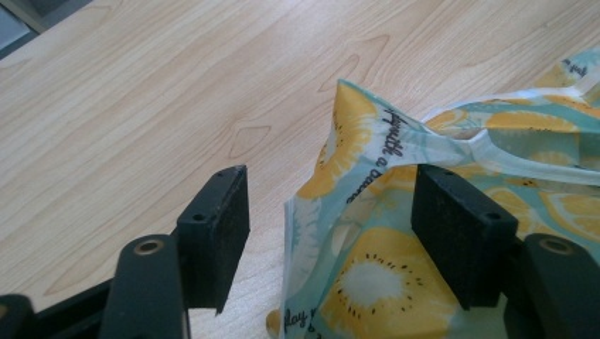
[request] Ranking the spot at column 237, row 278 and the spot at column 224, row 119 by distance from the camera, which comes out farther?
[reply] It would be the spot at column 224, row 119.
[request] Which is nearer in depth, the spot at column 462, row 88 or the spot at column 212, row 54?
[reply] The closer one is the spot at column 462, row 88.
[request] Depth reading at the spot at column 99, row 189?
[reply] That's 186 millimetres.
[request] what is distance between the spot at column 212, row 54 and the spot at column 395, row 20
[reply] 124 millimetres or so.
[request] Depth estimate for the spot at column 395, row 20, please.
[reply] I'd estimate 201 millimetres.
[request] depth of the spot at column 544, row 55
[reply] 181 millimetres, roughly.
